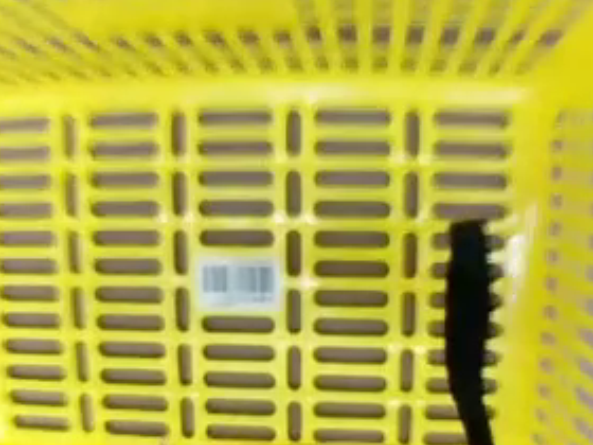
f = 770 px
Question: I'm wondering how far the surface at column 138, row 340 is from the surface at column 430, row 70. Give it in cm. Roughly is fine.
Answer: 18 cm

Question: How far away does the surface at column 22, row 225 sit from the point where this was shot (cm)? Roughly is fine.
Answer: 36 cm

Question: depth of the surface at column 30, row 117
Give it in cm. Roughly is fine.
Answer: 36 cm

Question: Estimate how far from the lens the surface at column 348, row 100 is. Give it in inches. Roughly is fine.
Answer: 13 in

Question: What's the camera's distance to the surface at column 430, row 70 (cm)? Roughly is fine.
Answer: 32 cm

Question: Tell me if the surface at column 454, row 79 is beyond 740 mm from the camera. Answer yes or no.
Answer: no

